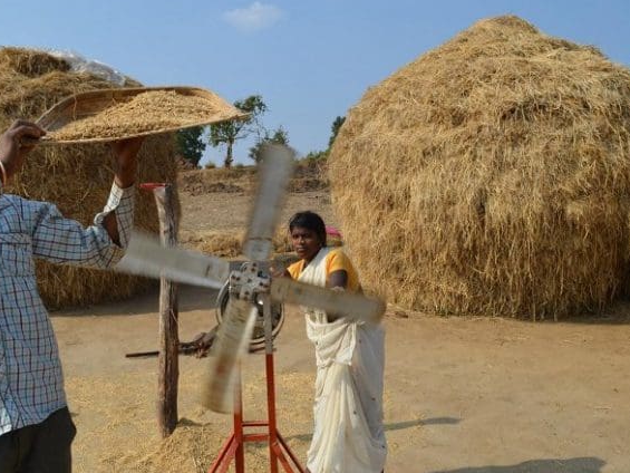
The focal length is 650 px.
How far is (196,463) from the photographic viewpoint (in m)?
3.87

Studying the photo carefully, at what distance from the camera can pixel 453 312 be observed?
7.72m

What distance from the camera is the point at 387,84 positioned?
906 centimetres

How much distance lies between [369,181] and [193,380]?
3.56 meters

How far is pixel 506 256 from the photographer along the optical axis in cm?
719

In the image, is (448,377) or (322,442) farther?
(448,377)

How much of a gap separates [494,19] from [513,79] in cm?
229

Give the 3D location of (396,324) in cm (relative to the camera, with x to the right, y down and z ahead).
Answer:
(92, 99, 744)

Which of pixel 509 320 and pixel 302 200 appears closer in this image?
pixel 509 320

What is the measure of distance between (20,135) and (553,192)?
6.23 meters

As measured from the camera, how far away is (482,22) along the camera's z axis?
9.54 m

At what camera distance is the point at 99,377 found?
5.80m

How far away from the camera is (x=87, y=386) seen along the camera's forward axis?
18.2 feet

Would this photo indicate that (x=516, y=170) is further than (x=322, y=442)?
Yes

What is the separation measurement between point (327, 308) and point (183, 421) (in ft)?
9.24

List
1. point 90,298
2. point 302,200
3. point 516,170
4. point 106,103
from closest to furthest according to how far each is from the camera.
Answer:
point 106,103 → point 516,170 → point 90,298 → point 302,200

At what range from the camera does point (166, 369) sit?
14.2 ft

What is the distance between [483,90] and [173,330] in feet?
16.5

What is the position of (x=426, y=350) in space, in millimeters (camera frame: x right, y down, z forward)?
(1093, 1123, 6456)

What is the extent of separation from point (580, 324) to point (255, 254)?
5.97 meters

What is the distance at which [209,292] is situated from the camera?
364 inches

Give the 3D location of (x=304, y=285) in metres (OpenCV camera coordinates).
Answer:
(-0.03, 0.17, 2.24)

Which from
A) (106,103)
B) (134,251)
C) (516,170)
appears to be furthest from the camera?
(516,170)
